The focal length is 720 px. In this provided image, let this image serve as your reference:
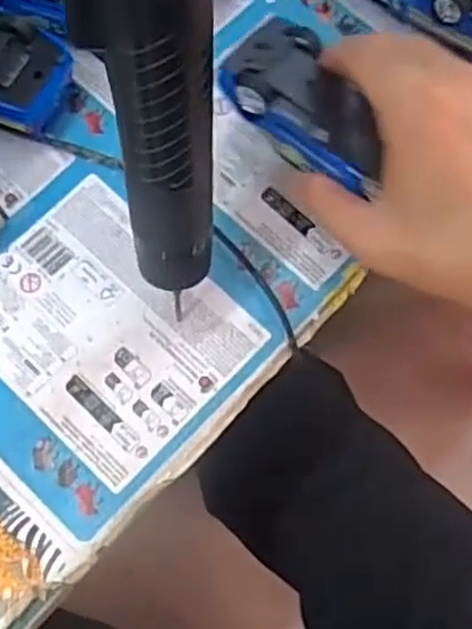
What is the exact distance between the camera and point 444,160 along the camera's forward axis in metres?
0.284

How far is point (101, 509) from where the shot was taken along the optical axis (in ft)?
1.122

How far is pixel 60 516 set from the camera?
1.121ft

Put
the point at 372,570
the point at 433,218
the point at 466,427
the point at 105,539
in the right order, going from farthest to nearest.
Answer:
the point at 466,427
the point at 372,570
the point at 105,539
the point at 433,218

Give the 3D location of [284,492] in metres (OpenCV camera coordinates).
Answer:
(0.038, 0.139, 0.559)

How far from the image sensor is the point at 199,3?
0.731ft

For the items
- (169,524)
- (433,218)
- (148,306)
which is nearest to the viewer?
(433,218)

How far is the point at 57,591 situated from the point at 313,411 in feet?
0.822

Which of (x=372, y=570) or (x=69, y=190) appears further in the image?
(x=372, y=570)

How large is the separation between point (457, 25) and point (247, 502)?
0.391 meters

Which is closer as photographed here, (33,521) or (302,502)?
(33,521)

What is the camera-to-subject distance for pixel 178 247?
11.80 inches

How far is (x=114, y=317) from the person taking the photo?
37.0 centimetres

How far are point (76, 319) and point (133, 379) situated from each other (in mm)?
44

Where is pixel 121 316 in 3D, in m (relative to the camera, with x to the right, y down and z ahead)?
(-0.058, 0.001, 0.371)

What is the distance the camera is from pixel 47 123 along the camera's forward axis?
395 mm

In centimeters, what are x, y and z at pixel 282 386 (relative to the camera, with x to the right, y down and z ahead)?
(3.7, 5.7, 56.4)

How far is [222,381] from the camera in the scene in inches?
14.10

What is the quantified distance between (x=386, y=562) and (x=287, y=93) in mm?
299

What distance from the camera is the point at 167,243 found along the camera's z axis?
29.9 cm

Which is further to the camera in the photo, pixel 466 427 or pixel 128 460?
pixel 466 427

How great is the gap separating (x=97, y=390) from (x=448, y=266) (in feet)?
0.586

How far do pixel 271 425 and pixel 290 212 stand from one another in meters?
0.240
